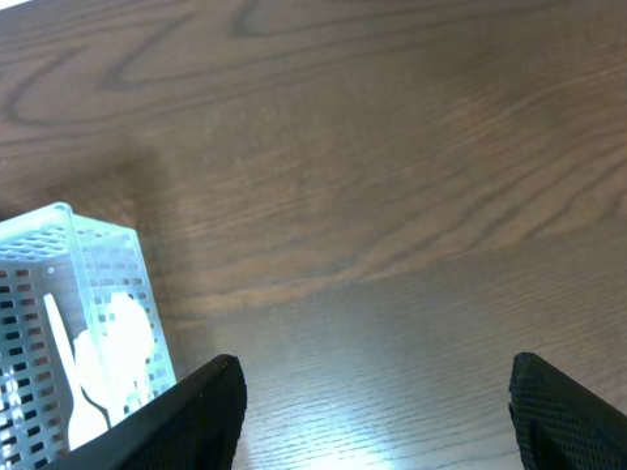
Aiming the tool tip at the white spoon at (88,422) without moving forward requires 0.250 m to the left and 0.235 m down.
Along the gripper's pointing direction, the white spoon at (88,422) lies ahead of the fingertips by 0.195 m.
